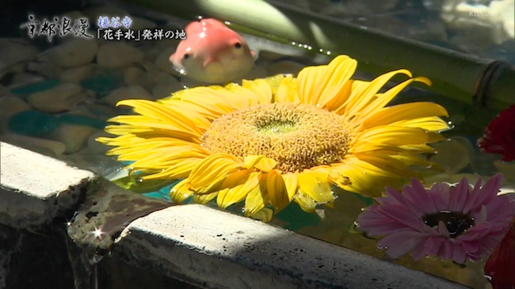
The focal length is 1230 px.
[request] Between the sunflower center at (281, 134) and the yellow sunflower at (279, 138), what's the distance?
[reply] 0.4 centimeters.
[request] How far does the yellow sunflower lie from the point of view of this shot?
[reply] 50.4 centimeters.
[request] Looking at this photo, what's the depth of the pebble in water at (57, 98)?
[reply] 57.9 centimeters.
[request] I wonder if the point at (254, 28) is further away from the camera than the blue pebble at (32, 123). True or false?
[reply] True.
